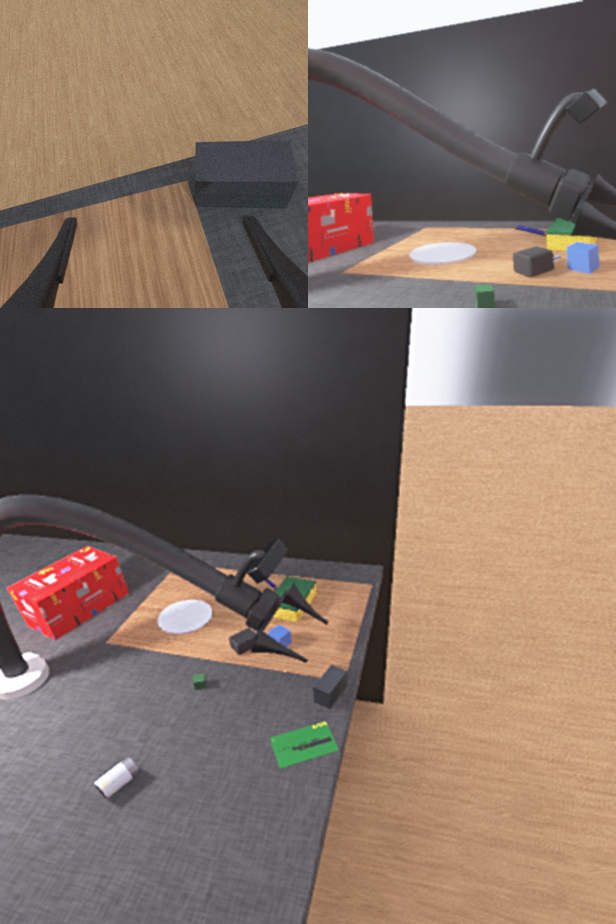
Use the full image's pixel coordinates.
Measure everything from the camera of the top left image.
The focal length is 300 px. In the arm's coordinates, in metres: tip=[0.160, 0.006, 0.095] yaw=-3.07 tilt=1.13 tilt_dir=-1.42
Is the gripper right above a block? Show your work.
Block: at (245, 174)
Spot straight below the gripper: (171, 255)
Offset right in the image ≈ 0.048 m
Offset up in the image ≈ 0.033 m
Image right, in the arm's axes = (cos(yaw), sin(yaw)) = (cos(-3.07), sin(-3.07)) = (-0.997, -0.072)
Image up, in the arm's axes = (-sin(yaw), cos(yaw)) = (0.072, -0.997)
Move = offset right · image right + offset up · image up = 0.048 · (-0.997, -0.072) + 0.033 · (0.072, -0.997) = (-0.045, -0.036) m
New position = tip + move = (0.160, 0.006) + (-0.045, -0.036) = (0.115, -0.030) m
Length of the move = √((-0.045)² + (-0.036)²) = 0.058 m
Lined up (within 0.02 m)? 0.058 ≥ 0.02, so no
